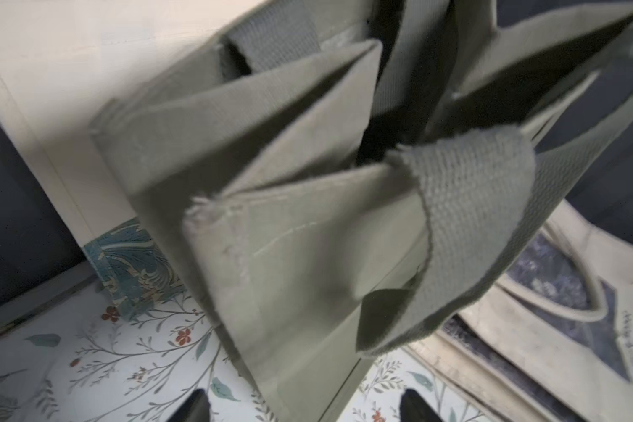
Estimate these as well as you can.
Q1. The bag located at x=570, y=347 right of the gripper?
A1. Yes

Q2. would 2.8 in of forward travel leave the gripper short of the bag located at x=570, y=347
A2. Yes

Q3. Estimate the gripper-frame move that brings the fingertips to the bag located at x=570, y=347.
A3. Right: 12.0 in, down: 6.2 in, forward: 6.9 in

